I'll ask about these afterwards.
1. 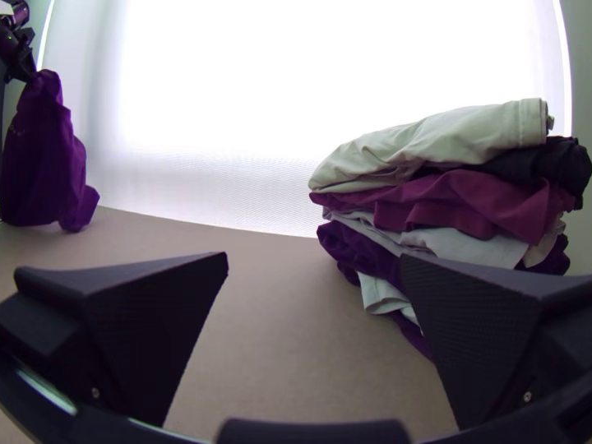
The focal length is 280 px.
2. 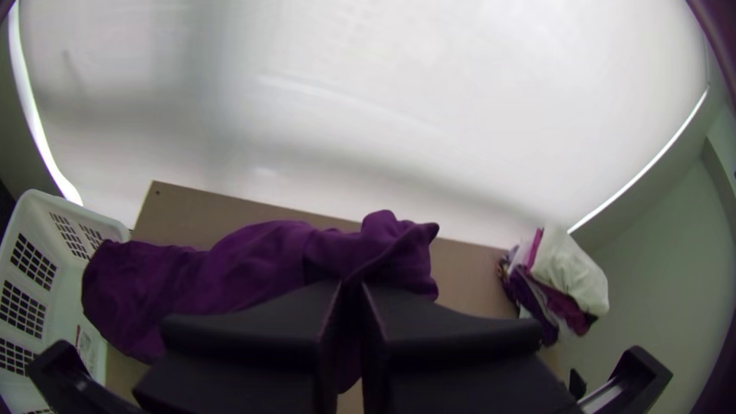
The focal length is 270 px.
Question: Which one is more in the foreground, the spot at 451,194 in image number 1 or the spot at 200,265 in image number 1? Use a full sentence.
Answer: Of the spot at 451,194 in image number 1 and the spot at 200,265 in image number 1, nearest the camera position is the spot at 200,265 in image number 1.

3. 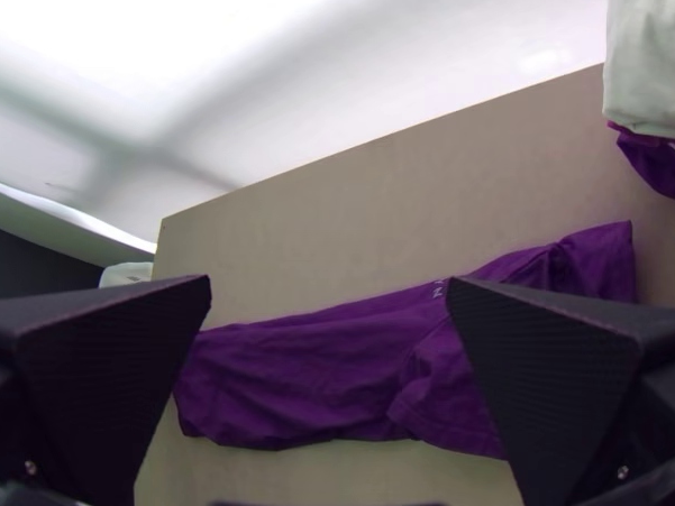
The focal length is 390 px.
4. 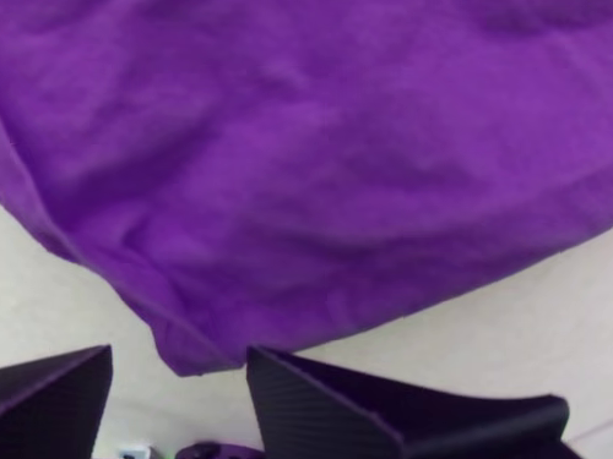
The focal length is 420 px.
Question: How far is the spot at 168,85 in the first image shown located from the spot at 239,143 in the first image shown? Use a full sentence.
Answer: The spot at 168,85 in the first image shown and the spot at 239,143 in the first image shown are 27.1 cm apart.

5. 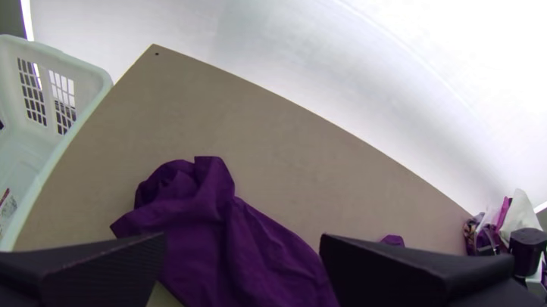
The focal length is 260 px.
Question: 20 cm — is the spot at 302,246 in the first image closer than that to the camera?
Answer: No.

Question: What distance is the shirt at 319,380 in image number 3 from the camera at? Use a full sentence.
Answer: The range from the camera to the shirt at 319,380 in image number 3 is 42.0 cm.

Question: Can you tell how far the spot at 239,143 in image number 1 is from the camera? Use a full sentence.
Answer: The spot at 239,143 in image number 1 appears at a camera distance of 64.3 cm.

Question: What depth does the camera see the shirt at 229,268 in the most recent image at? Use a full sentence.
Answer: The camera sees the shirt at 229,268 in the most recent image at a depth of 26.5 cm.

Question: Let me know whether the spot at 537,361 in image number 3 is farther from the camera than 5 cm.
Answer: Yes.

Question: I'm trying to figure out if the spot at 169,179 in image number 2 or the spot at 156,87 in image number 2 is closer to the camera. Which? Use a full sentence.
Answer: Out of the spot at 169,179 in image number 2 and the spot at 156,87 in image number 2, closest to the camera is the spot at 156,87 in image number 2.

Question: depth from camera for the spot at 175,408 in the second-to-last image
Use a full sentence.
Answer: The distance from the camera to the spot at 175,408 in the second-to-last image is 16.3 cm.

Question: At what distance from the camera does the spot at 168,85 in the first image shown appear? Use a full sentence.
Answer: The camera sees the spot at 168,85 in the first image shown at a depth of 63.2 cm.

